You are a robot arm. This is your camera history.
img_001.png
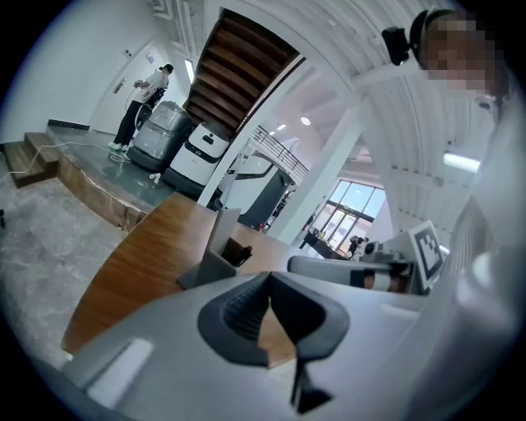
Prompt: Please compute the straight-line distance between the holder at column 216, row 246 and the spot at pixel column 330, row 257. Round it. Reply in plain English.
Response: Straight-line distance, the holder at column 216, row 246 to the spot at pixel column 330, row 257: 157 cm.

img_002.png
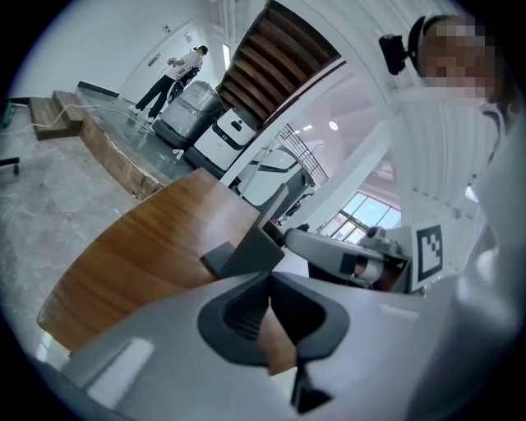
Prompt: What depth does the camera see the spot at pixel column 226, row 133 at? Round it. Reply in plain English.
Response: From the viewpoint of this photo, the spot at pixel column 226, row 133 is 148 cm away.

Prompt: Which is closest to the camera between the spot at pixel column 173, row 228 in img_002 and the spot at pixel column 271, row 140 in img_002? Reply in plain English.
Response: From the camera's viewpoint, the closer of the spot at pixel column 173, row 228 in img_002 and the spot at pixel column 271, row 140 in img_002 is the spot at pixel column 173, row 228 in img_002.

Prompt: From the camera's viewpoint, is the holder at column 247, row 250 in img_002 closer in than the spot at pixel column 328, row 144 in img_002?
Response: yep

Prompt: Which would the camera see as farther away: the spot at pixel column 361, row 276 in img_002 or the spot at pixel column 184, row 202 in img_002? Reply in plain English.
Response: Checking the spot at pixel column 361, row 276 in img_002 against the spot at pixel column 184, row 202 in img_002, the farther from the camera turns out to be the spot at pixel column 184, row 202 in img_002.

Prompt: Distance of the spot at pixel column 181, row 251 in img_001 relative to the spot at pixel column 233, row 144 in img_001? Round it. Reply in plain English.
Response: The distance from the spot at pixel column 233, row 144 in img_001 to the spot at pixel column 181, row 251 in img_001 is 107 cm.

